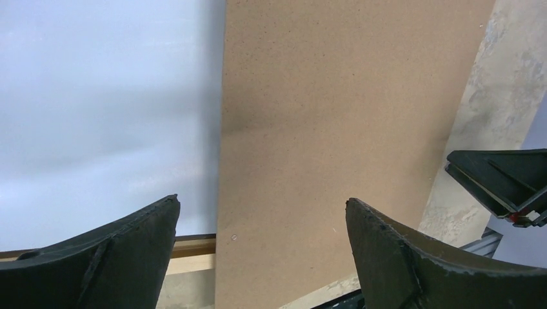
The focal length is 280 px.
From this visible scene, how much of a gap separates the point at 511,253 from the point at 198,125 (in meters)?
0.70

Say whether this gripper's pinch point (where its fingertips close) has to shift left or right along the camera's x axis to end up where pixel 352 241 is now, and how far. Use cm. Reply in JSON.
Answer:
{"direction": "right", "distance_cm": 4.5}

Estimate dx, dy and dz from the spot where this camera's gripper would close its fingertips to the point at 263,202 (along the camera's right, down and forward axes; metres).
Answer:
(-0.005, 0.017, 0.101)

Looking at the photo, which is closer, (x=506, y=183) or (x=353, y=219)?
(x=353, y=219)

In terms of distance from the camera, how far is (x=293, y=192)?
10.31 inches

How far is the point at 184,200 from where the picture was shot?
0.699 ft

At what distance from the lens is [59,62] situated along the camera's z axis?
149 mm

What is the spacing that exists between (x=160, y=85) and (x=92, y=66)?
37 mm

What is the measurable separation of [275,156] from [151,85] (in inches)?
4.31

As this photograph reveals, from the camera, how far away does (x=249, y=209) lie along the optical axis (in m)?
0.24

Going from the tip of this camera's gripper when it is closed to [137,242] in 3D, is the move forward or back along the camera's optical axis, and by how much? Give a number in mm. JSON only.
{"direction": "back", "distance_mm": 47}

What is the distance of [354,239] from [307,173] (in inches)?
5.17

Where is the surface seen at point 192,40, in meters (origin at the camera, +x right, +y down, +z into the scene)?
(-0.054, -0.075, 0.176)

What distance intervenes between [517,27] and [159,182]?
0.44 metres

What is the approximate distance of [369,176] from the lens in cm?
30.7

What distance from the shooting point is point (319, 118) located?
24.6 cm

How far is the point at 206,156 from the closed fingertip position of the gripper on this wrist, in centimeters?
8.0

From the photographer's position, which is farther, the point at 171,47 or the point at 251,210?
the point at 251,210

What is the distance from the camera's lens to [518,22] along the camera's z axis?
335 mm

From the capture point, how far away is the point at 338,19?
219mm

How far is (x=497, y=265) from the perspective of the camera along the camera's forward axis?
0.208 feet

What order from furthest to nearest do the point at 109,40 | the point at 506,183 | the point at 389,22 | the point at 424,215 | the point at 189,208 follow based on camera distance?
the point at 424,215
the point at 506,183
the point at 389,22
the point at 189,208
the point at 109,40

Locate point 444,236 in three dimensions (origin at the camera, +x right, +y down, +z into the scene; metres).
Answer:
(0.277, 0.132, 0.456)

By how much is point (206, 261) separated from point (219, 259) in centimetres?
2.0

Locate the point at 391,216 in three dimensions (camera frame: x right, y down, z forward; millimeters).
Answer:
(146, 77, 355)

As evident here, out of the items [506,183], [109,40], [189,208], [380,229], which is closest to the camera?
[380,229]

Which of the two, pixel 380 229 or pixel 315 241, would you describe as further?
pixel 315 241
